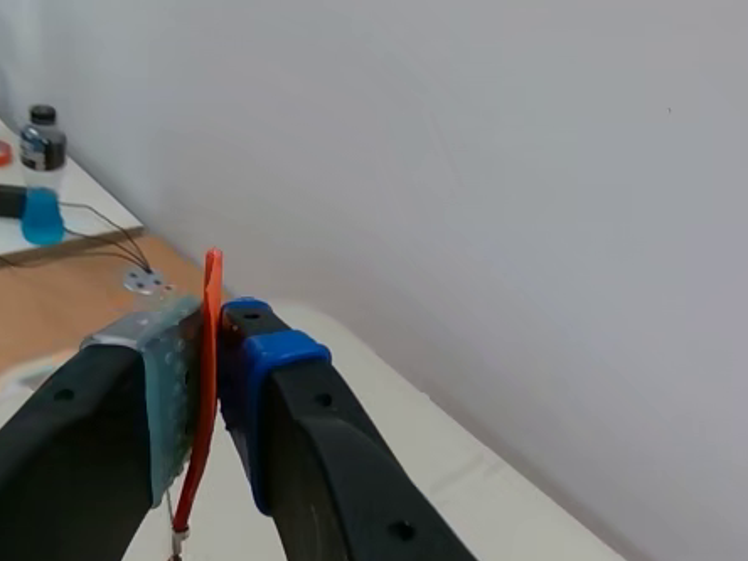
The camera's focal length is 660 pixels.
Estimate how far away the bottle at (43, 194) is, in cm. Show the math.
True size ≈ 22.4 cm
Endpoints: (43, 105), (43, 245)
Size in pixels = 245 - 105 = 140 px
Depth = focal length · true size / size in pixels = 660 · 22.4 / 140 = 105.6 cm
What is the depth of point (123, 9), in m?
1.043
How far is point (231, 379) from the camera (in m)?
0.117
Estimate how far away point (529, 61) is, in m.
0.604
